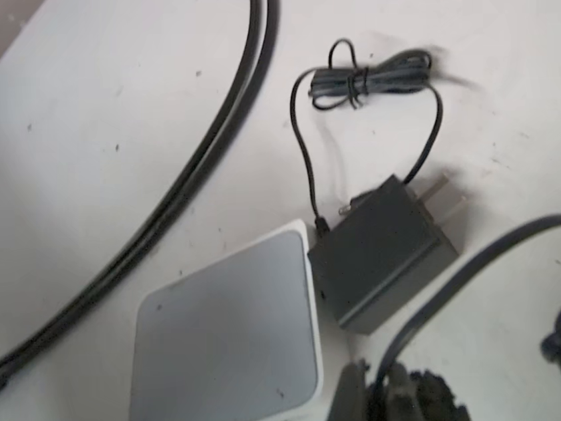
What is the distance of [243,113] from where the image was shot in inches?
11.12

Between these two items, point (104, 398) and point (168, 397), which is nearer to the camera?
point (168, 397)

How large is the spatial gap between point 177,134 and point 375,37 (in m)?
0.153

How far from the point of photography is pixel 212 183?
0.928ft

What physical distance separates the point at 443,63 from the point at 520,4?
0.148ft

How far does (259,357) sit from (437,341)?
2.80 inches

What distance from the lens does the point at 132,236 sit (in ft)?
1.028

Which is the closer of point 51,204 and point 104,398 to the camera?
point 104,398

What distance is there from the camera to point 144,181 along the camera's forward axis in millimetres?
326

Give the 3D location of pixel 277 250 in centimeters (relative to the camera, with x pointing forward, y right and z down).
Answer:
(20.7, 0.1, 1.5)

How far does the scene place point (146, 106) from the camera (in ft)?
1.176

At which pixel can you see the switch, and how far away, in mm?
(222, 338), 212 mm

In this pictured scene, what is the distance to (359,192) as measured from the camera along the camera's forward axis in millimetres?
215

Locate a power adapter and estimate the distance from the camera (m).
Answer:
(381, 268), 0.169 m

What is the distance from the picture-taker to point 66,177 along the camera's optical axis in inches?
15.42

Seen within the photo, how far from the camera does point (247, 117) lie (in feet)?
0.928

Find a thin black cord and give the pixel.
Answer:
[534, 228]

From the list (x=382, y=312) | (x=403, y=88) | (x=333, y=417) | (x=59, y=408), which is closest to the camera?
(x=333, y=417)

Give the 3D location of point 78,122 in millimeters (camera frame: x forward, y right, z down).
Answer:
(414, -164, -73)

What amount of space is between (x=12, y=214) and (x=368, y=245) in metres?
0.347
